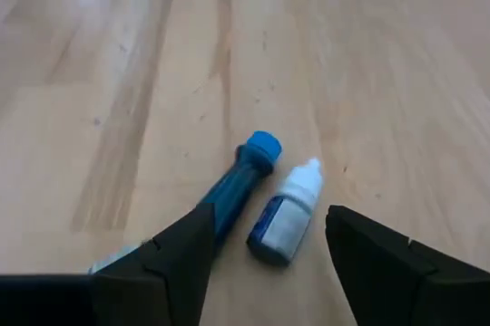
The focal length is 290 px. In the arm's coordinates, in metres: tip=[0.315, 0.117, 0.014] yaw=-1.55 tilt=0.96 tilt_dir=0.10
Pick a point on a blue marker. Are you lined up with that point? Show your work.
Blue marker: pixel (241, 177)
Where the gripper would land if lowered straight down: (271, 224)
Error right in the picture ≈ -0.012 m
Error up in the picture ≈ 0.024 m
Picture right, in the arm's axes = (cos(yaw), sin(yaw)) = (cos(-1.55), sin(-1.55)) = (0.021, -1.000)
Picture up, in the arm's axes = (-sin(yaw), cos(yaw)) = (1.000, 0.021)
Move = error right × picture right + error up × picture up = -0.012 × (0.021, -1.000) + 0.024 × (1.000, 0.021) = (0.024, 0.013) m
Goal = tip + move = (0.315, 0.117) + (0.024, 0.013) = (0.339, 0.130) m
Distance to move = √(0.024² + 0.013²) = 0.027 m
Lined up (within 0.02 m)? 0.027 ≥ 0.02, so no
